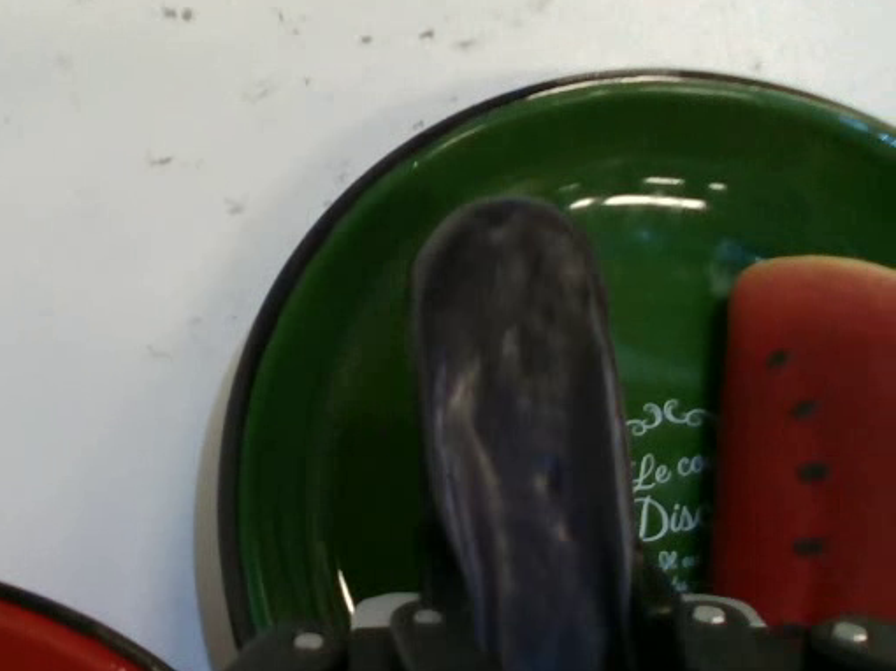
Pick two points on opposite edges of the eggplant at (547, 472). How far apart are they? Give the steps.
Actual span ≈ 3.1 cm
Endpoints: (430, 487), (628, 463)
Apparent span = √((628 - 430)² + (487 - 463)²) = 199 px
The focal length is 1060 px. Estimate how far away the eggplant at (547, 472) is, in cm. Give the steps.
Distance from the camera = focal length × actual span / apparent span = 1060 × 3.1 / 199 = 16.5 cm
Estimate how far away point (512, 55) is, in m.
0.316
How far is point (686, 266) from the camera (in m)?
0.289
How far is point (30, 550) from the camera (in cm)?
25.6
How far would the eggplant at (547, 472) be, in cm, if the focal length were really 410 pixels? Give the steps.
Distance from the camera = focal length × actual span / apparent span = 410 × 3.1 / 199 = 6.4 cm
